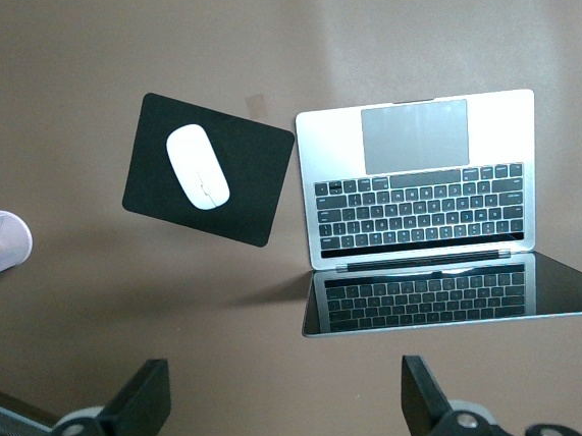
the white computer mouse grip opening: 5.6 centimetres
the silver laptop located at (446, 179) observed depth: 51.6 centimetres
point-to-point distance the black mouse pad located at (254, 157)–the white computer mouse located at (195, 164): 7.7 centimetres
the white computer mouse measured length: 11.2 centimetres
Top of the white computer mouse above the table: 2.3 centimetres
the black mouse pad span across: 20.4 centimetres
